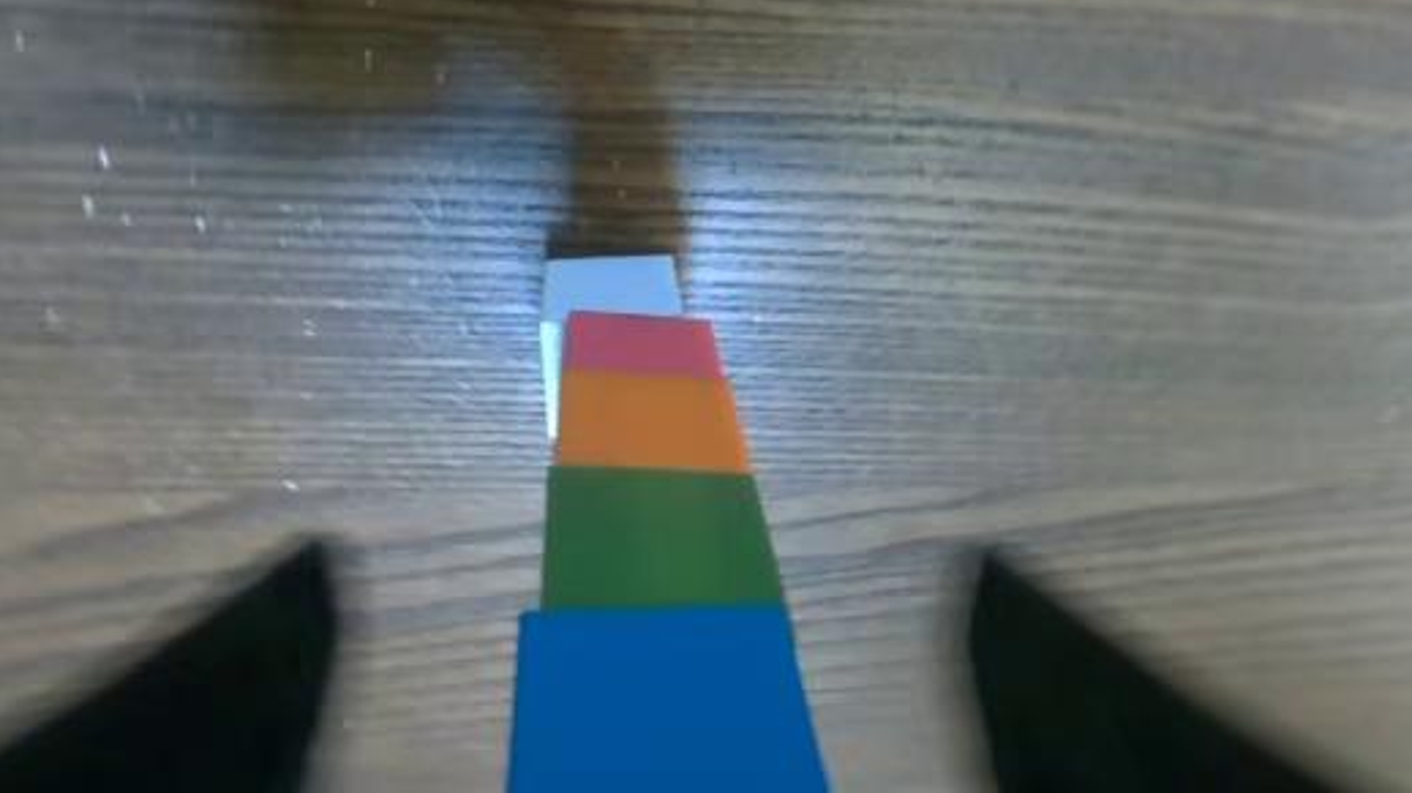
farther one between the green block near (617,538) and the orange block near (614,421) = orange block
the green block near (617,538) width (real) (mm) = 23
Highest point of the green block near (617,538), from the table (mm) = 103
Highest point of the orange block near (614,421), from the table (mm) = 81
